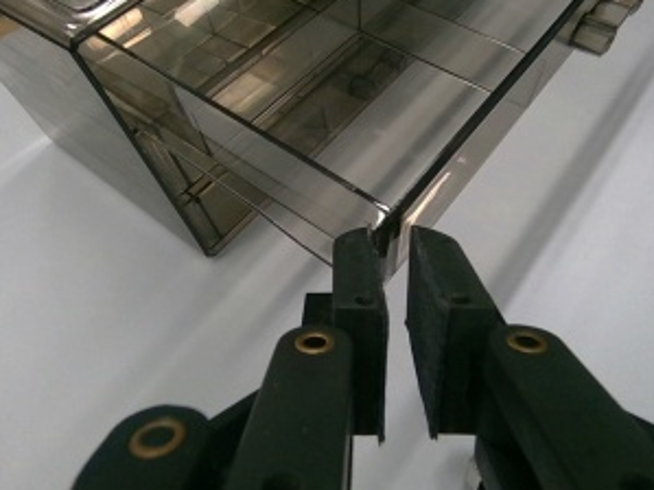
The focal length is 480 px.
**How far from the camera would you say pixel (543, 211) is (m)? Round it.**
0.20 metres from the camera.

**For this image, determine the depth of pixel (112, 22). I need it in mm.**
Around 119 millimetres.

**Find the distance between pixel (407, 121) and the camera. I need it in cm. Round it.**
Roughly 24 centimetres.

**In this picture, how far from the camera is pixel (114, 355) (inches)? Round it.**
Roughly 7 inches.

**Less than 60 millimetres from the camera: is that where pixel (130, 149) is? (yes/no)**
no

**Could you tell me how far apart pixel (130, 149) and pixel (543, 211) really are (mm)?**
The distance is about 161 millimetres.

